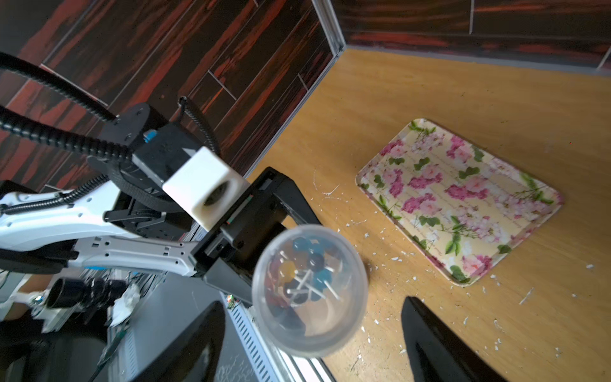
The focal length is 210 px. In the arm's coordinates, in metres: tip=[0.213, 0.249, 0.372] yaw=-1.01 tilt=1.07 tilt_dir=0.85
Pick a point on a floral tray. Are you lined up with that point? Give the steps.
Floral tray: pixel (462, 198)
Spot straight below the gripper: (408, 322)
Gap right in the picture ≈ 0.138 m
Gap up in the picture ≈ 0.190 m
Picture right, in the arm's axes = (cos(yaw), sin(yaw)) = (cos(-1.01), sin(-1.01)) = (0.532, -0.847)
Picture up, in the arm's axes = (-sin(yaw), cos(yaw)) = (0.847, 0.532)
Move = gap right * picture right + gap up * picture up = 0.138 * (0.532, -0.847) + 0.190 * (0.847, 0.532) = (0.234, -0.016) m
New position = tip + move = (0.213, 0.249) + (0.234, -0.016) = (0.447, 0.233) m
Length of the move = sqrt(0.234^2 + (-0.016)^2) = 0.235 m
Lined up (within 0.02 m)? 0.235 >= 0.02, so no
